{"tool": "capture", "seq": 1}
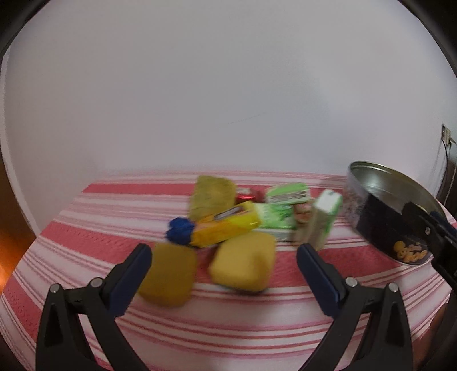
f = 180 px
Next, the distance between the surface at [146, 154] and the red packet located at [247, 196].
293 millimetres
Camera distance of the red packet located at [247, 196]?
271 millimetres
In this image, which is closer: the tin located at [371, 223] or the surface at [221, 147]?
the tin located at [371, 223]
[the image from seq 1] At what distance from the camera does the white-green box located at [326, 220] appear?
163 millimetres
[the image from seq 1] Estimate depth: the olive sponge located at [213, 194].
240 millimetres
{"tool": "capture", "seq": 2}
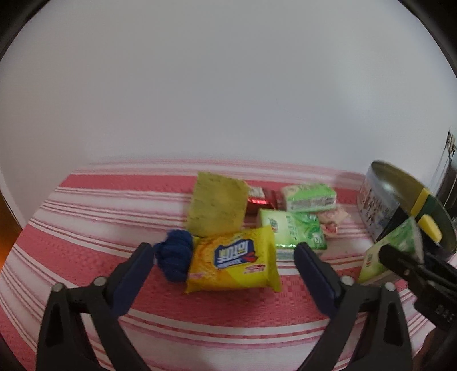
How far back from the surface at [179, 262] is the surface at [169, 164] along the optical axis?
164 millimetres
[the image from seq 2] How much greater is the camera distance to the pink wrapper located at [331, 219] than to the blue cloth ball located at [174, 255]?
47 millimetres
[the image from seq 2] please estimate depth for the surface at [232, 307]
140 millimetres
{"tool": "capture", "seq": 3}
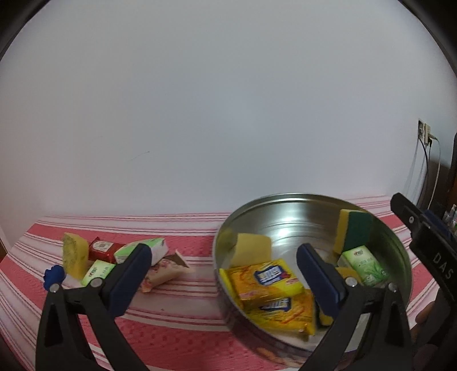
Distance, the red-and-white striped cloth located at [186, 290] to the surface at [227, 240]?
89 millimetres
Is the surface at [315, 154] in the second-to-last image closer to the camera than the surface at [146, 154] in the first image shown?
yes
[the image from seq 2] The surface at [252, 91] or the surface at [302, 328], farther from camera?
the surface at [252, 91]
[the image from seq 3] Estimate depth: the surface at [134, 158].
335 millimetres
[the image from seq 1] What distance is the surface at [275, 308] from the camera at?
144 millimetres
